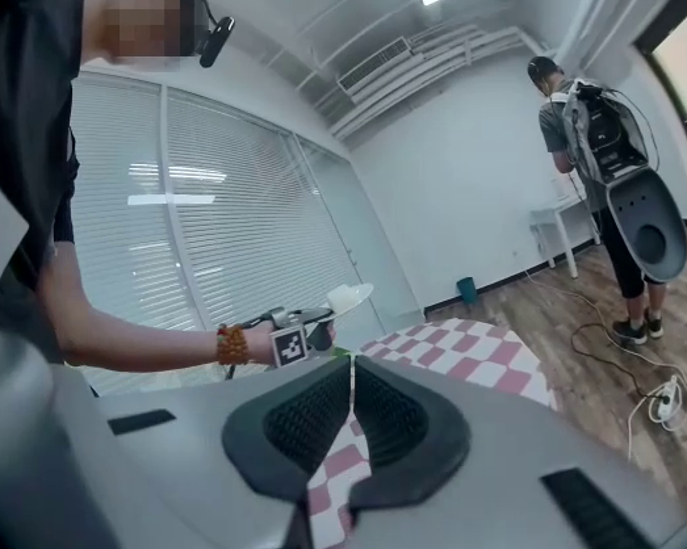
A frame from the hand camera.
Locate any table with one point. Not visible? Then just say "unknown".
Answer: x=477, y=355
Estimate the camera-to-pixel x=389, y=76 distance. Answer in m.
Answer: Maybe 1.59 m.
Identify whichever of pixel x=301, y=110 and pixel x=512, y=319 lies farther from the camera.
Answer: Pixel x=301, y=110, it's more distant.
